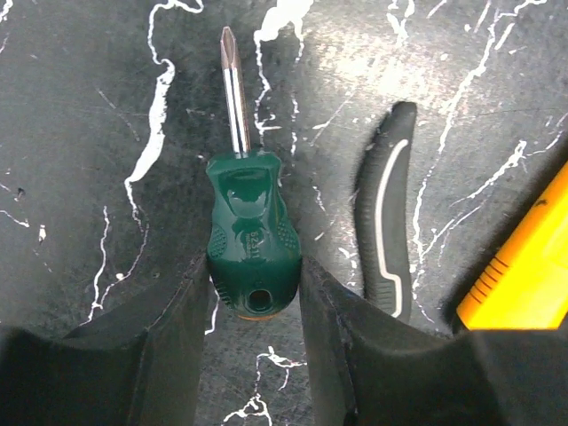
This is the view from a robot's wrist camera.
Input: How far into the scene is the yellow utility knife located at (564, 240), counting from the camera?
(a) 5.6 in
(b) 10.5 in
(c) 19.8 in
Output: a
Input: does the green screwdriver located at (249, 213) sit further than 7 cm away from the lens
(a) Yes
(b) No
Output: a
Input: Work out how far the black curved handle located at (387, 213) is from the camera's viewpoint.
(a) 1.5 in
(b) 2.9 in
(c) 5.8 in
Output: c
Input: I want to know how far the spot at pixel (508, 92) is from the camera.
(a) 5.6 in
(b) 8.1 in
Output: a
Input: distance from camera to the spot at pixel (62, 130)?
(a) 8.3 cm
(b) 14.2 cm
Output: b
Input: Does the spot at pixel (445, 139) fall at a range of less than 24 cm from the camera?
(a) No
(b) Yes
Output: b
